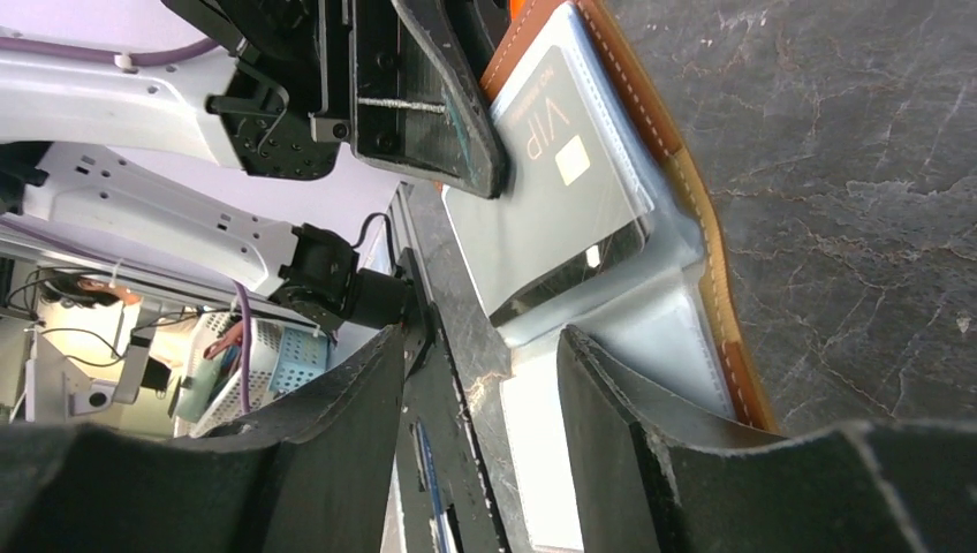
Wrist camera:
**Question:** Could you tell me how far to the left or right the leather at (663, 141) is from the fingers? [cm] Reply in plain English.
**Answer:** Around 4.0 centimetres to the right.

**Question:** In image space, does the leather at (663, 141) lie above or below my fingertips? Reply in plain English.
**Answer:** In the 2D image, the leather at (663, 141) is above the fingertips.

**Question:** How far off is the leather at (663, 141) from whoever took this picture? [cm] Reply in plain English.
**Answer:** The depth is 10.6 centimetres.

